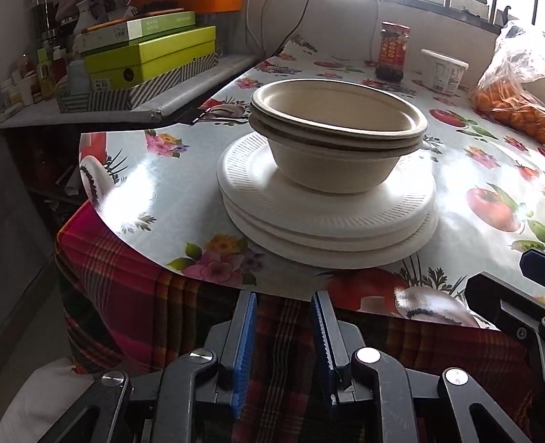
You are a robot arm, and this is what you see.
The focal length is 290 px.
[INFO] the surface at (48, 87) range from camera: 0.580 metres.
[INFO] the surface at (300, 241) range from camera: 0.176 metres.
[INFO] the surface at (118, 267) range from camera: 0.189 metres.
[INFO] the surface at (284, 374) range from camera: 0.153 metres.
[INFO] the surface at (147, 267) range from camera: 0.183 metres.
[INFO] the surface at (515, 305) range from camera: 0.089 metres.
